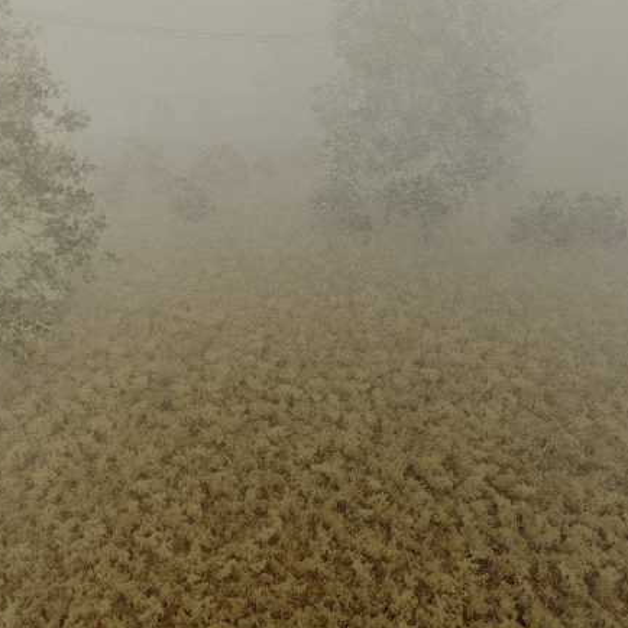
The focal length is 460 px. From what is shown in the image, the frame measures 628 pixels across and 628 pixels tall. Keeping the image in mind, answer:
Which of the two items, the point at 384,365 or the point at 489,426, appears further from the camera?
the point at 384,365

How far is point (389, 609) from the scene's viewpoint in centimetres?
1106

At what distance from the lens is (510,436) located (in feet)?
53.0

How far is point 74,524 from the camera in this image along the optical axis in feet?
38.2

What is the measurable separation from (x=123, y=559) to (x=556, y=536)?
11084 millimetres

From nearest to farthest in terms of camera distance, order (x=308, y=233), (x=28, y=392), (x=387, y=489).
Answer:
(x=387, y=489), (x=28, y=392), (x=308, y=233)

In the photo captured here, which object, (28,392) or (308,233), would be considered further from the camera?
(308,233)

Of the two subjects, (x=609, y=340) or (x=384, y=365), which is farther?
(x=609, y=340)

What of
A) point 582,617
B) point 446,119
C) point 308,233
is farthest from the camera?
point 308,233

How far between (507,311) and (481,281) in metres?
2.59

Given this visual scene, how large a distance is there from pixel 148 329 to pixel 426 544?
13.0 metres

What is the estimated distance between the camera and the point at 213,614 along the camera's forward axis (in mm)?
10586

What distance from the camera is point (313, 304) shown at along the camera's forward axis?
2214 centimetres

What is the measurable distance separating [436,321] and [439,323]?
0.47 ft

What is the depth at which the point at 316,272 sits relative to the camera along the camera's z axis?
25021 millimetres

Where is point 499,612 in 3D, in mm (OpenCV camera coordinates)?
(4236, 6876, 11381)

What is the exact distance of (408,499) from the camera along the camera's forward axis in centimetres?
1384

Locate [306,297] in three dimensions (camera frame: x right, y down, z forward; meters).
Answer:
(-0.46, -0.85, 22.33)
